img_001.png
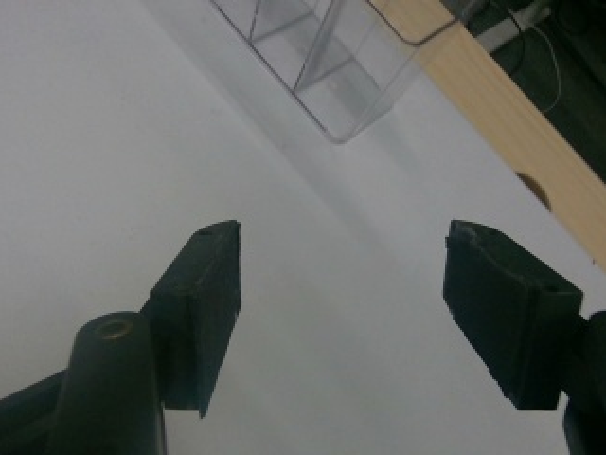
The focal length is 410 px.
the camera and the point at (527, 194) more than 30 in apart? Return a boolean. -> false
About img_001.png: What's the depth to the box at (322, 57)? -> 8.9 in
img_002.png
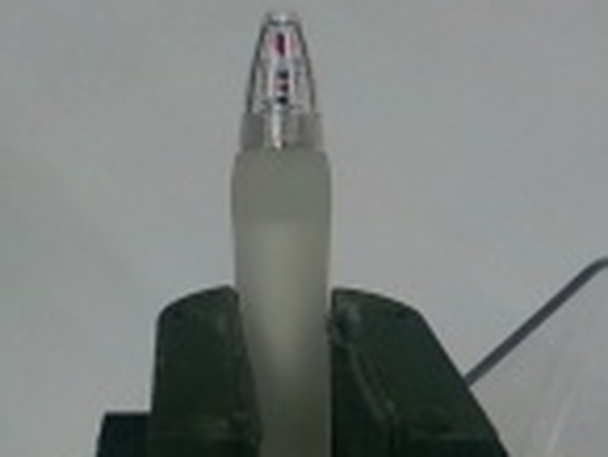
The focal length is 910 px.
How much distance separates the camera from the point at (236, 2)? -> 15.4 in
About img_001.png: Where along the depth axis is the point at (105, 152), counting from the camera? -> 8.2 in
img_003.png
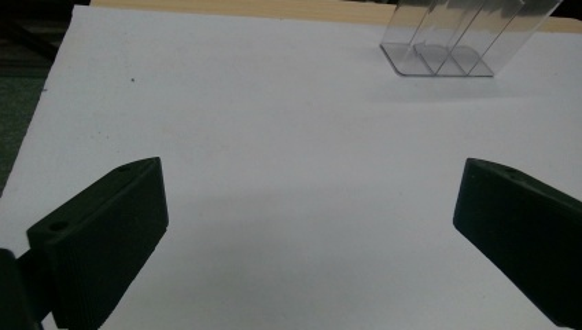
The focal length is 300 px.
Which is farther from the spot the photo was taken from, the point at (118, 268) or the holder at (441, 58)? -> the holder at (441, 58)
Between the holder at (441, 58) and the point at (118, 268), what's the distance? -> 13.3 in
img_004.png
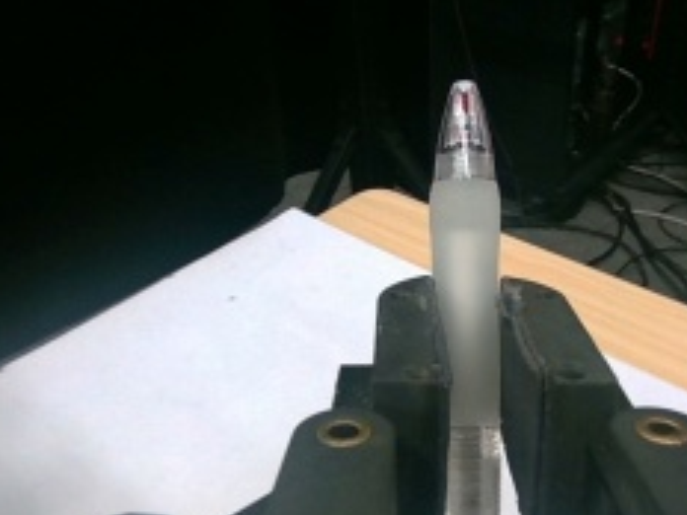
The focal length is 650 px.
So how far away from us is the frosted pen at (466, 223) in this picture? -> 3.8 in
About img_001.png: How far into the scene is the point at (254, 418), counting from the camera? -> 7.5 in
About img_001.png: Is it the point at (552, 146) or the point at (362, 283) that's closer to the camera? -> the point at (362, 283)
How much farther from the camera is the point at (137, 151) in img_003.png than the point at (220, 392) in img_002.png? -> 4.8 in
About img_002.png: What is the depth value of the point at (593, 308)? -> 11.1 in
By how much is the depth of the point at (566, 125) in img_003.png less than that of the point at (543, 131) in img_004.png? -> 47.9 in
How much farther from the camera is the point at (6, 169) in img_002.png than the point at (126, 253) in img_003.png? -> 10.2 in
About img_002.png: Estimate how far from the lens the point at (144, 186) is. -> 12.7 in
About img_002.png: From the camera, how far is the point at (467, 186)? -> 12.5 in
